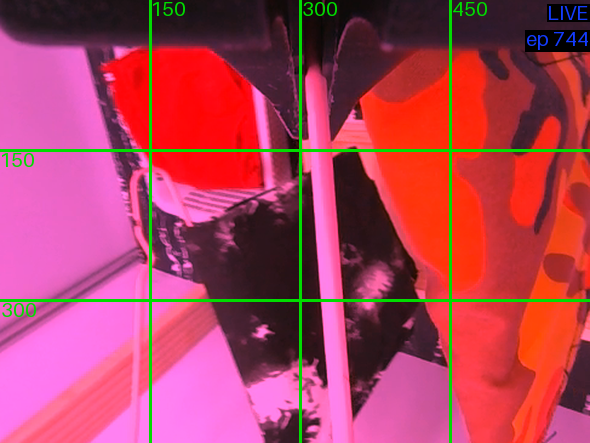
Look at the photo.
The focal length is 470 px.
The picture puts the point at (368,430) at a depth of 67.5 centimetres.
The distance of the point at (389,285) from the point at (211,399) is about 38.5 centimetres.
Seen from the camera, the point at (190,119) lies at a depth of 72.4 centimetres.
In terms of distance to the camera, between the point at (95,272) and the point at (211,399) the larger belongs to the point at (95,272).
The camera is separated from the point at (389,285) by 52.5 centimetres.
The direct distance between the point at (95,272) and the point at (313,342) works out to 76.5 centimetres.
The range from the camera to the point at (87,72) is 94.2 centimetres.
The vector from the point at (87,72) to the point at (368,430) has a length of 83.6 centimetres.
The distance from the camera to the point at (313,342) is 45.0 centimetres.
